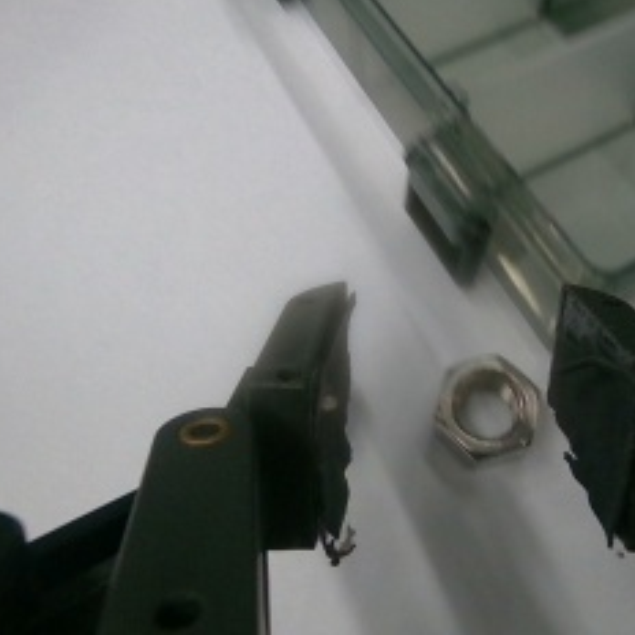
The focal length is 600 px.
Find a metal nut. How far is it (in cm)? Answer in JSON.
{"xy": [480, 376], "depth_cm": 13.0}
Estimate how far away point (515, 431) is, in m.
0.125
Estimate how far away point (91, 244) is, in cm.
15.8
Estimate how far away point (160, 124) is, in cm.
17.5
